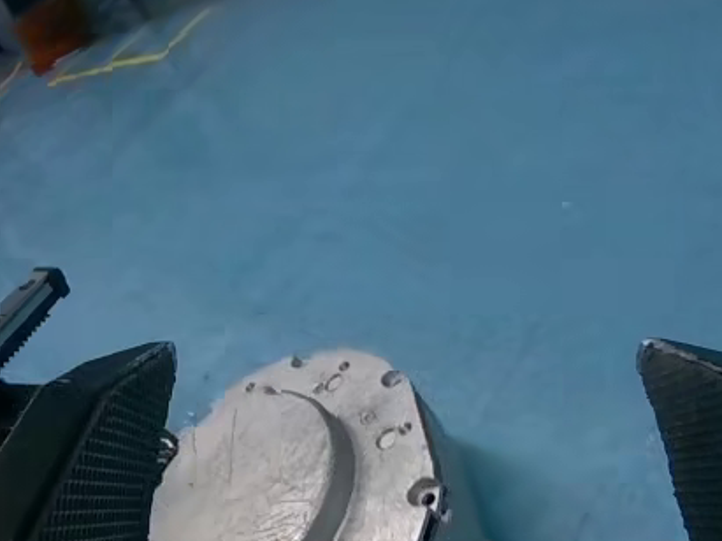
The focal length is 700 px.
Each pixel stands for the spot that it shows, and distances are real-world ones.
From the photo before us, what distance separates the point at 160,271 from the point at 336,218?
0.11 m

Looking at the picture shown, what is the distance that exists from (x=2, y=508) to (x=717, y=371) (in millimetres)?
79

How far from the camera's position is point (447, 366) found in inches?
8.62

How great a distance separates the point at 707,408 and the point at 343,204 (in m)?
0.24

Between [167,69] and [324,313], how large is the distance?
443 millimetres

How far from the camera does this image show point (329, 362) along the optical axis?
0.18m

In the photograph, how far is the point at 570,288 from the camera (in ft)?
0.72

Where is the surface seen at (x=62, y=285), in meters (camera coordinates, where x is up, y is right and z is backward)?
(-0.005, -0.096, -0.218)

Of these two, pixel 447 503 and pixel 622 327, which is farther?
pixel 622 327

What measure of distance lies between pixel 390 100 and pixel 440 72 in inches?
1.14

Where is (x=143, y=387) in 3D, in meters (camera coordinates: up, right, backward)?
(-0.015, -0.028, -0.086)

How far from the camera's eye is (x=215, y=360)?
0.907 ft

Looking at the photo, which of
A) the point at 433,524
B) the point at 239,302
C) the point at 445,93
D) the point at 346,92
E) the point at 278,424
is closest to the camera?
the point at 433,524

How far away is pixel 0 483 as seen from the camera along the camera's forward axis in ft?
0.21

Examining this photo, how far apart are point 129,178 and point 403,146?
24.3cm

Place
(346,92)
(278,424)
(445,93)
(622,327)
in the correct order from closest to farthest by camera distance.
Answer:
(278,424), (622,327), (445,93), (346,92)

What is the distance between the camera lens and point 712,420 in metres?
0.09

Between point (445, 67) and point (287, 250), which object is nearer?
point (287, 250)

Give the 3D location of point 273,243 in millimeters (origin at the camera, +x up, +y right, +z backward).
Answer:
(13, -41, -320)

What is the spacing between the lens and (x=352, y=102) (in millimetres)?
391

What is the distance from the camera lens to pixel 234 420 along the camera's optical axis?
16.8 cm

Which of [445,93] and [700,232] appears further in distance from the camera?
[445,93]

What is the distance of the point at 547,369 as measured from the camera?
0.20m
